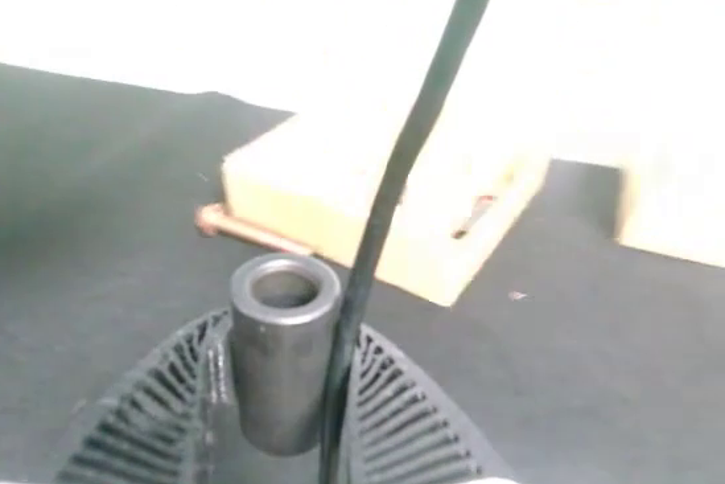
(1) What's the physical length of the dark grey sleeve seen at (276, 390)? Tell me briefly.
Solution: 41mm, roughly.
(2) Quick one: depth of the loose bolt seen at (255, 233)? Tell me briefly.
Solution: 358mm from the camera.
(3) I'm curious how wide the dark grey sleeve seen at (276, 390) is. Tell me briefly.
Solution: About 19mm, judging by the image.
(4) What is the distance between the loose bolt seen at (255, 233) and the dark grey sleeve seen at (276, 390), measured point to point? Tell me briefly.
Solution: 249mm or so.
